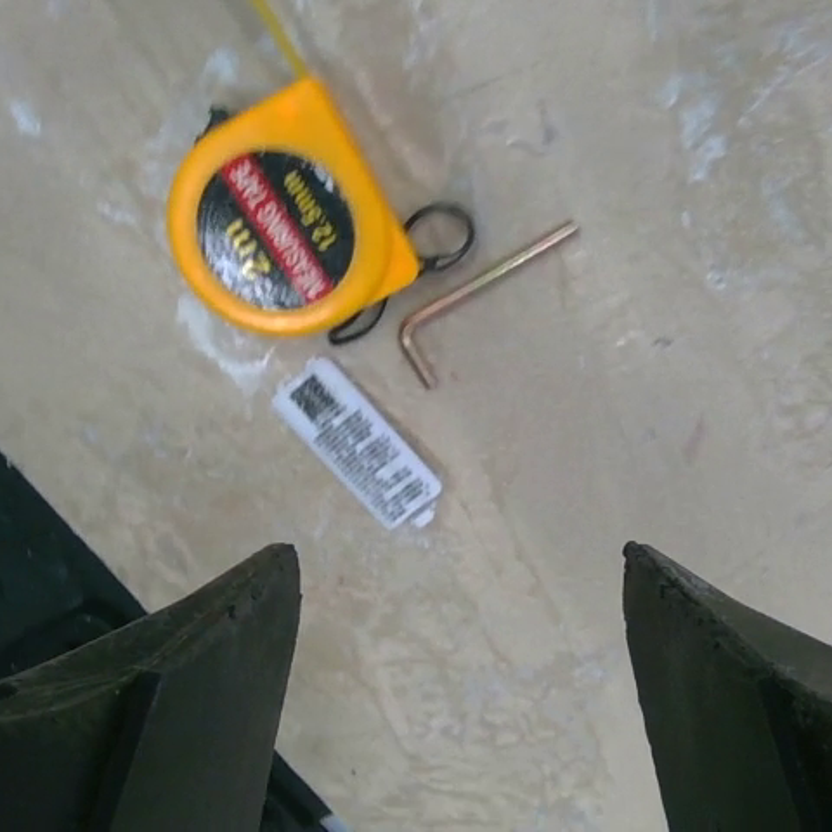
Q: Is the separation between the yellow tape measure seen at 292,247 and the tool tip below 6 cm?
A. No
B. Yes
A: A
